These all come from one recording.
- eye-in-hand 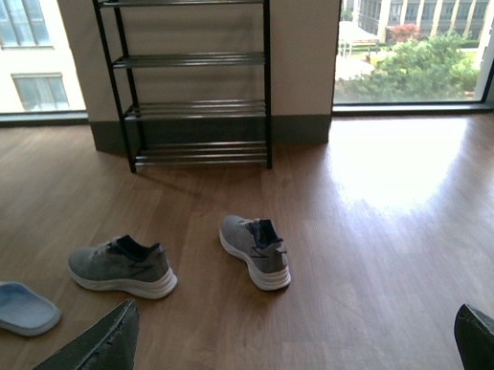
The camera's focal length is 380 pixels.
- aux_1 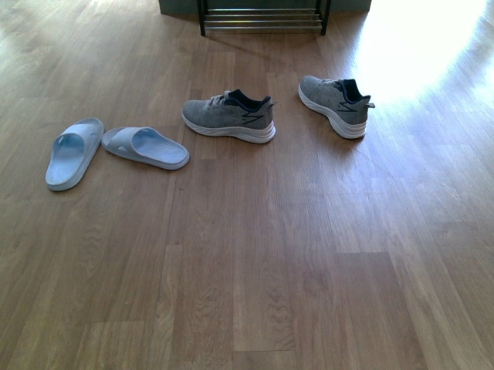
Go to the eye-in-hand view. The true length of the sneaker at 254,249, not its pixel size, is 7.8in.
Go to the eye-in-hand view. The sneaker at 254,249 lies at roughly 31.3in from the camera.
